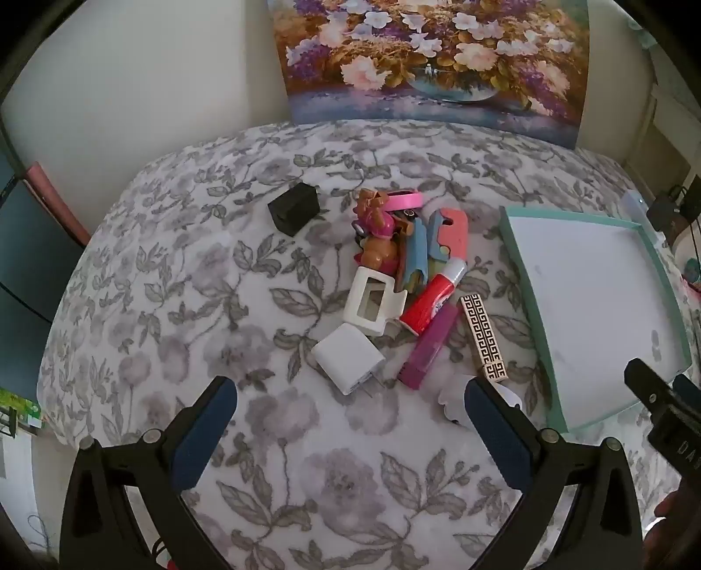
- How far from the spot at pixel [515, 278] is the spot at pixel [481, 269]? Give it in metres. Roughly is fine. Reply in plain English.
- The actual distance between the spot at pixel [481, 269] and the spot at pixel [515, 278] is close to 0.04 metres.
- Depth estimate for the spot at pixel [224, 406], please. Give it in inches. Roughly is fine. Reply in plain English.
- From the viewpoint of this photo, the spot at pixel [224, 406] is 4 inches away.
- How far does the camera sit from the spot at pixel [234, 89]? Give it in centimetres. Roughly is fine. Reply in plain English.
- The spot at pixel [234, 89] is at a depth of 43 centimetres.
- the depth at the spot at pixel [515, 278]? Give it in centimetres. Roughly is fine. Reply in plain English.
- Seen from the camera, the spot at pixel [515, 278] lies at a depth of 24 centimetres.
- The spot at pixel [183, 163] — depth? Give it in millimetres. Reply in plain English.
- The distance between the lens and the spot at pixel [183, 163] is 461 millimetres.
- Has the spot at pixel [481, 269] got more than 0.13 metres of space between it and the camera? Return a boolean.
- true
